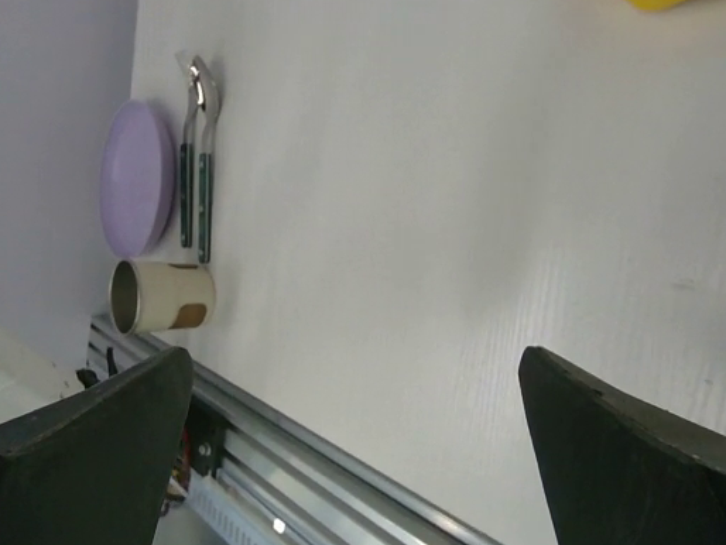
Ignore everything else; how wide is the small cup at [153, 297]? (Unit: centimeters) 6.6 cm.
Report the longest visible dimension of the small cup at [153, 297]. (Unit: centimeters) 10.8 cm.
